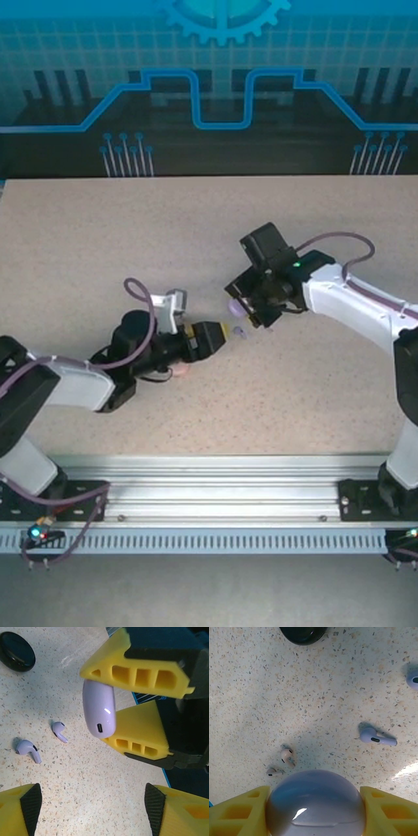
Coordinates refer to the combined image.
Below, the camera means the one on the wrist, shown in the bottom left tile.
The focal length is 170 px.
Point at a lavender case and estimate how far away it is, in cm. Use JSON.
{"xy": [100, 712], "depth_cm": 10.8}
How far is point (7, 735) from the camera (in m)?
0.173
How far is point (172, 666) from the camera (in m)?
0.079
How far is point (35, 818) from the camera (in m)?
0.088
